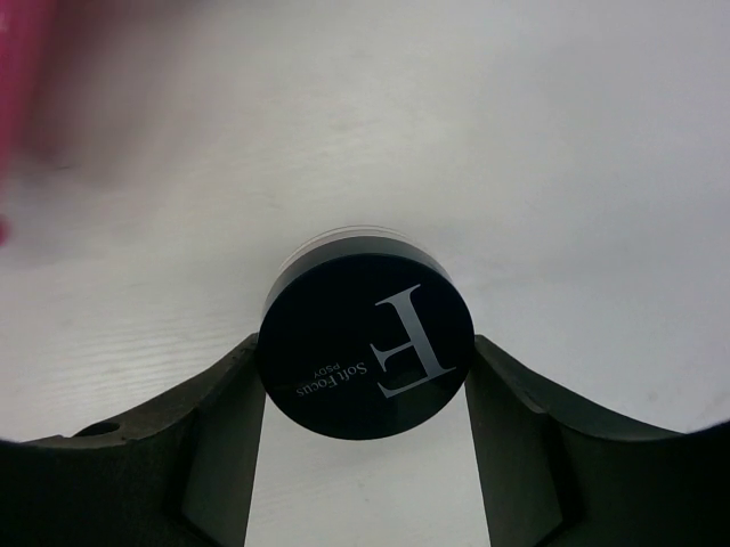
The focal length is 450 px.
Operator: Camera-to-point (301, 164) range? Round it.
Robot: 0.23 m.
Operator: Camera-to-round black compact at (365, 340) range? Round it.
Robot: 0.13 m.
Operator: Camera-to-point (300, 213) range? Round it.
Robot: 0.23 m.
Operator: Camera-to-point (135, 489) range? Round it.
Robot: 0.06 m.
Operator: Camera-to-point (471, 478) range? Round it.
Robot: 0.26 m.
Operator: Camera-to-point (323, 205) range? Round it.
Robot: 0.23 m.
